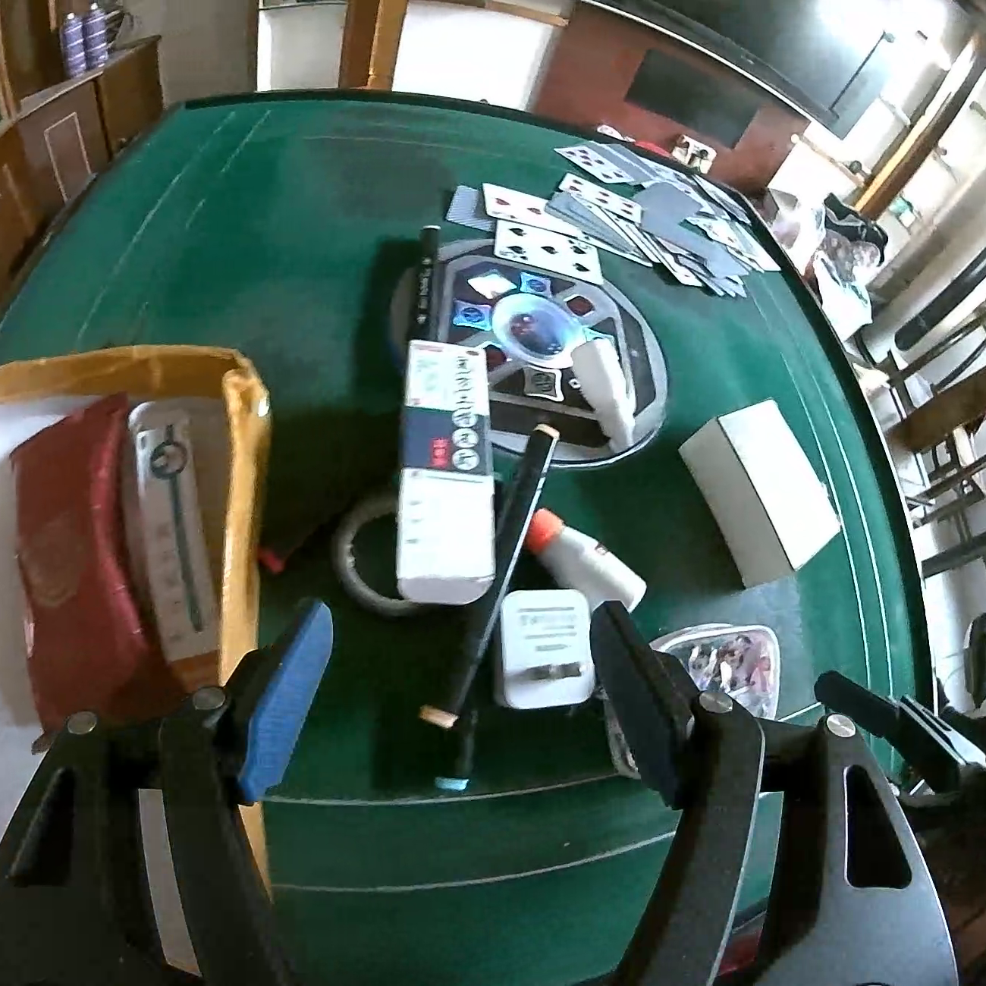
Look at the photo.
> The white plug is where the tall white carton seen at (447, 469) has to end up. Which way does it move, left or right?
right
> In the picture, would the yellow-rimmed box seen at (238, 454) be moved right or left to get to the white box seen at (761, 492)?
right
> Measured against the small orange-capped bottle, does the white box seen at (761, 492) sit left or right in the frame?
right
